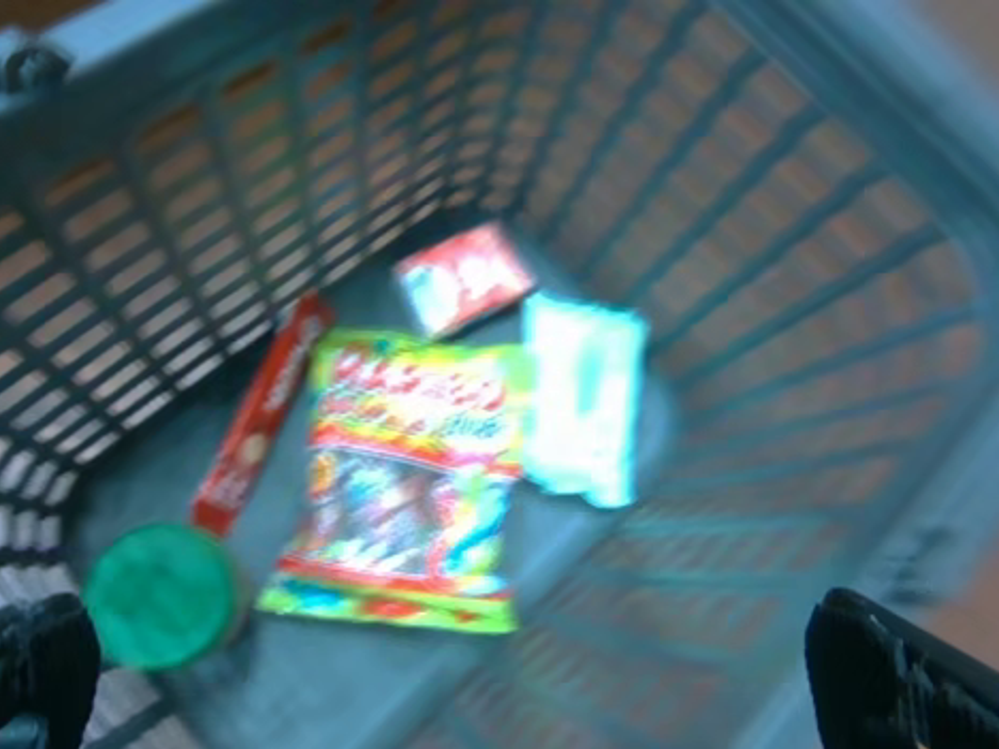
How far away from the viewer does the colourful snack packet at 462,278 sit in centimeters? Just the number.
44.0
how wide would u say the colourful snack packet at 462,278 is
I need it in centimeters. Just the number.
5.5
